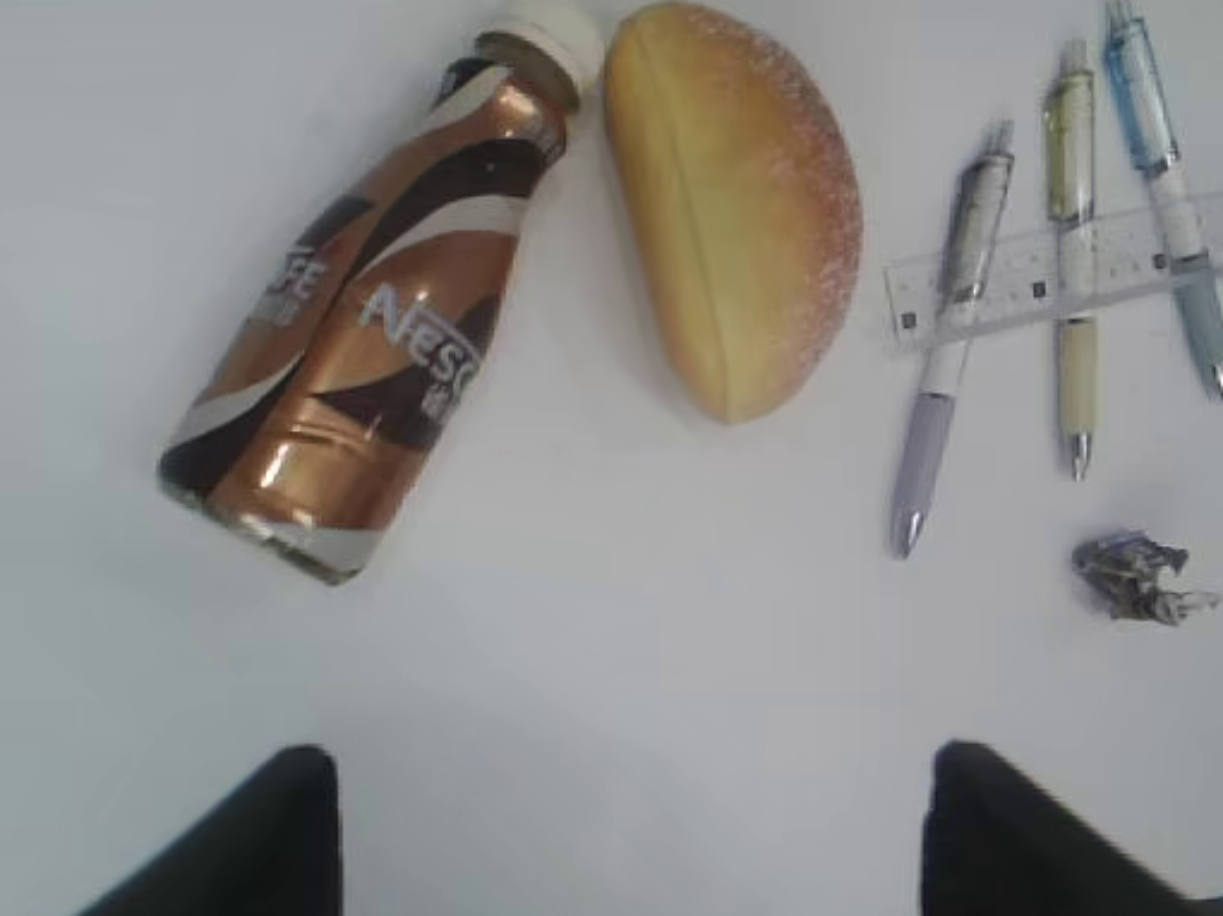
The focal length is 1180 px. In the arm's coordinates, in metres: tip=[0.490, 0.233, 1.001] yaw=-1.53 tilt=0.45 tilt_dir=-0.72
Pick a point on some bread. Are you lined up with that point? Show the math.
Bread: pixel (737, 176)
Spot straight below the gripper: (367, 588)
Gap right in the image ≈ 0.090 m
Gap up in the image ≈ 0.113 m
Image right, in the arm's axes = (cos(yaw), sin(yaw)) = (cos(-1.53), sin(-1.53)) = (0.041, -0.999)
Image up, in the arm's axes = (-sin(yaw), cos(yaw)) = (0.999, 0.041)
Move = gap right * image right + gap up * image up = 0.090 * (0.041, -0.999) + 0.113 * (0.999, 0.041) = (0.117, -0.085) m
Goal = tip + move = (0.490, 0.233) + (0.117, -0.085) = (0.607, 0.148) m
Distance to move = sqrt(0.117^2 + (-0.085)^2) = 0.145 m
Lined up (within 0.02 m)? 0.145 >= 0.02, so no
